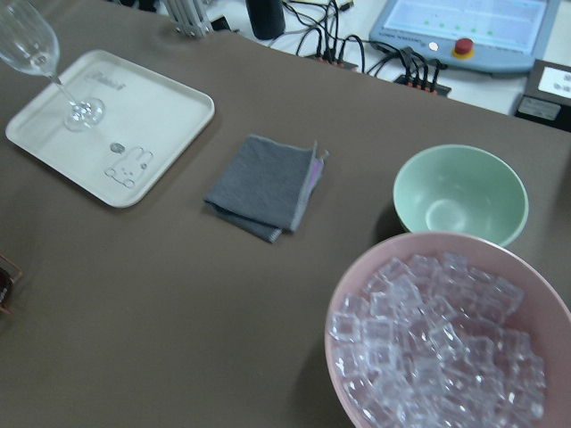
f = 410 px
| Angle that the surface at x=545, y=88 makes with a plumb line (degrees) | 89 degrees |
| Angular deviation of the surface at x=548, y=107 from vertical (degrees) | 14 degrees |
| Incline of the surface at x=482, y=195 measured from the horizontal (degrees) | 41 degrees |
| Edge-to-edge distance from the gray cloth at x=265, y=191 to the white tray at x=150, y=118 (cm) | 7.9 cm |
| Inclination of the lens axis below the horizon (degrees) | 60 degrees |
